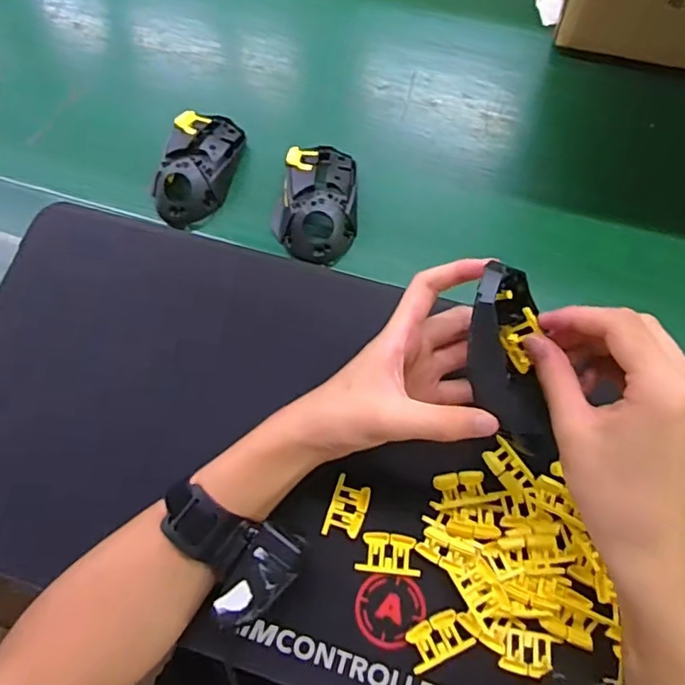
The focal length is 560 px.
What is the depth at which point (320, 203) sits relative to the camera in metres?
0.47

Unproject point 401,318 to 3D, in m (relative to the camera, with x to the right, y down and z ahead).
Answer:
(0.037, -0.015, 0.353)

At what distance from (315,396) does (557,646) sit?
0.23 metres

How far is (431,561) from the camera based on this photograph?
38.6 cm

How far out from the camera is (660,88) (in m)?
0.55

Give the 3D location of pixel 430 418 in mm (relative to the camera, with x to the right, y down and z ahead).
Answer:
(51, 44, 323)

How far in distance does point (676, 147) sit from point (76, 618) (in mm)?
631

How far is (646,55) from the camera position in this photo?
1.711ft

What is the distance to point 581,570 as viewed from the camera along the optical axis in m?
0.38

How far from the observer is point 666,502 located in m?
0.28

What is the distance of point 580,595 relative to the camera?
37.3 cm

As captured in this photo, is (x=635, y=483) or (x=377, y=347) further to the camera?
(x=377, y=347)

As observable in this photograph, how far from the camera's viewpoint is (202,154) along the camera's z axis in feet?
1.66

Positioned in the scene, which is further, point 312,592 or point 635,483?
point 312,592

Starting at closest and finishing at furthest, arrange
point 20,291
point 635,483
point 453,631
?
point 635,483 < point 453,631 < point 20,291

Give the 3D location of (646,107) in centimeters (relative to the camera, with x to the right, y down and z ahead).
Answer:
(30.0, -23.2, 55.6)

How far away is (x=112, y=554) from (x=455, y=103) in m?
0.49

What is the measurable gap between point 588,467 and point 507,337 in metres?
0.09

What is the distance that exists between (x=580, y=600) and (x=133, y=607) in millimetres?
287

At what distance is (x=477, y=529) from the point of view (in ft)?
1.27

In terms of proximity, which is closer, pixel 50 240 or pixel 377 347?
pixel 377 347

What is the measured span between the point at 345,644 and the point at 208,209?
37.2cm

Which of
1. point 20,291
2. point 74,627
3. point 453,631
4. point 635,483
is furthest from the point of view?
point 20,291
